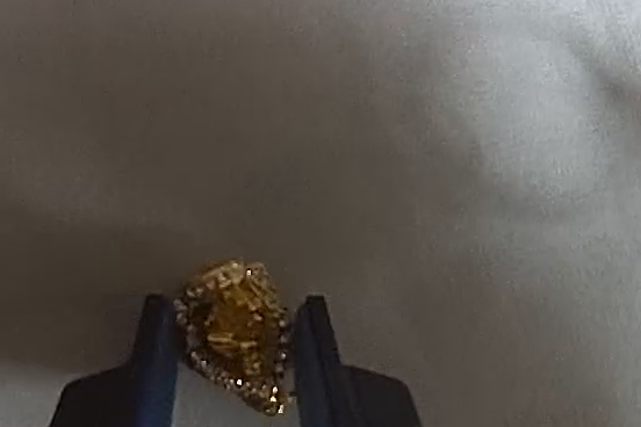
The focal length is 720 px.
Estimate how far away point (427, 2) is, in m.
0.157
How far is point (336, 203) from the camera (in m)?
0.139
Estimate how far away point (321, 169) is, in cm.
14.0
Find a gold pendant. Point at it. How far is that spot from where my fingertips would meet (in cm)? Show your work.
Where the fingertips would meet: pixel (234, 336), depth ≈ 13.1 cm
Gold pendant: pixel (233, 320), depth ≈ 12.5 cm
Ahead = object depth − fingertip depth = 12.5 − 13.1 = -0.6 cm
Right of the fingertips ≈ 0.0 cm
Down from the fingertips ≈ -0.4 cm
Distance = √(ahead² + right² + down²) = √((-0.6)² + 0.0² + (-0.4)²) = 0.7 cm
